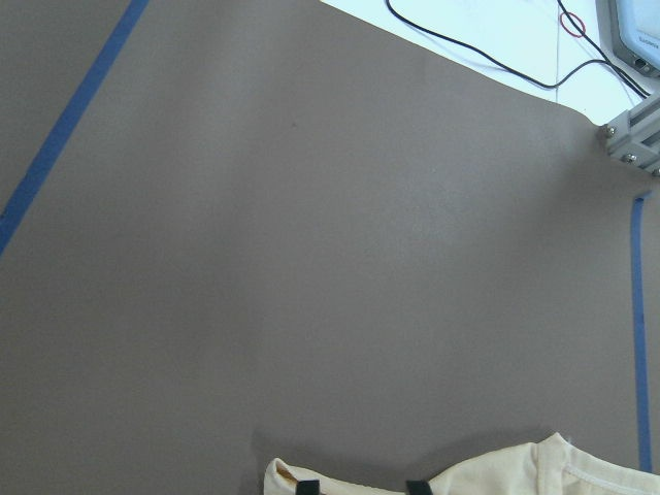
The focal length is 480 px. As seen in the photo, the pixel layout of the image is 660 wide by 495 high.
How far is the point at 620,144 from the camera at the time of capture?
1.268 feet

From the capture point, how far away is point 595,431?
0.302m

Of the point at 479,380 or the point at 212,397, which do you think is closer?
the point at 212,397

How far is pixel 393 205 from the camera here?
0.316 m

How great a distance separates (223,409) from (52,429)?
0.248 ft

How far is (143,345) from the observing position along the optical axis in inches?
9.40

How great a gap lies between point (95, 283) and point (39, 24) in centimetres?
16.6

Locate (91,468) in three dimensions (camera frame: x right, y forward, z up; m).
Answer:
(-0.107, 0.214, -0.098)

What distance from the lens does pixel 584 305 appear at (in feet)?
1.102

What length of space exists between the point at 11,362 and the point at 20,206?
0.258 feet

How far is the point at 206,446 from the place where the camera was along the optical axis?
0.232 m

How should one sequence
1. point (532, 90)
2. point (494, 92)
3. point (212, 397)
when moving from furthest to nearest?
point (532, 90) → point (494, 92) → point (212, 397)

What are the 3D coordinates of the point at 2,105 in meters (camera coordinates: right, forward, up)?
(-0.178, 0.259, 0.079)

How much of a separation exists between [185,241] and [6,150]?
0.339ft

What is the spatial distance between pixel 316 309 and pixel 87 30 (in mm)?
220

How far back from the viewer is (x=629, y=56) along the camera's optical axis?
2.045 ft

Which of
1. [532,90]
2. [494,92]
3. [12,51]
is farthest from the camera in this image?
[532,90]

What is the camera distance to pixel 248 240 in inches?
10.87

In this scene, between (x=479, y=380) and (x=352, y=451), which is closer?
(x=352, y=451)

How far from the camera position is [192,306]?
253mm

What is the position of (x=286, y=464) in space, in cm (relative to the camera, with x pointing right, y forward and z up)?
(-2.2, 23.6, -10.5)

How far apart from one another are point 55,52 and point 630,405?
42.4 cm

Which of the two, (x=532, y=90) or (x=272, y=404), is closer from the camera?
(x=272, y=404)
